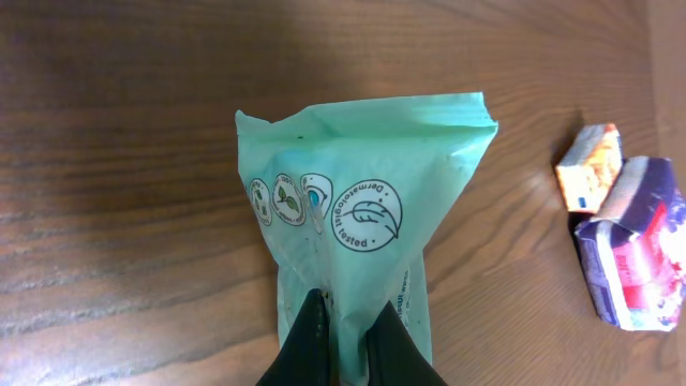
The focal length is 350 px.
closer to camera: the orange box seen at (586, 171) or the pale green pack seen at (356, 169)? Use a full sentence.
Of the orange box seen at (586, 171) and the pale green pack seen at (356, 169), nearest the camera position is the pale green pack.
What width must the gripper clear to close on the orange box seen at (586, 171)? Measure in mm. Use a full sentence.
The estimated width of the orange box seen at (586, 171) is 50 mm.
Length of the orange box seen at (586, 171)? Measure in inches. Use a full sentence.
Lengthwise, the orange box seen at (586, 171) comes in at around 3.3 in.
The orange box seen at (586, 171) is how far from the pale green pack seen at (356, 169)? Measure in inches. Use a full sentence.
The distance of the pale green pack seen at (356, 169) from the orange box seen at (586, 171) is about 12.0 in.
